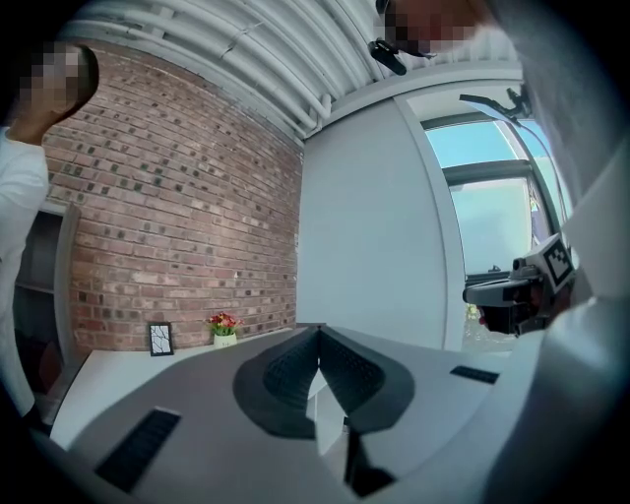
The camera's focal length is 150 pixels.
**Estimate the camera's range to the point at <272, 245>. Answer in mm. Answer in a sentence.**
From the look of it, the point at <272, 245> is 1088 millimetres from the camera.

**Need depth of the point at <264, 243> from the camera. Answer in mm. Answer in a sentence.**
The camera is separated from the point at <264, 243> by 1031 millimetres.

**distance camera the point at <335, 371>
Answer in mm. Answer in a sentence.**
The point at <335, 371> lies at roughly 83 millimetres from the camera.

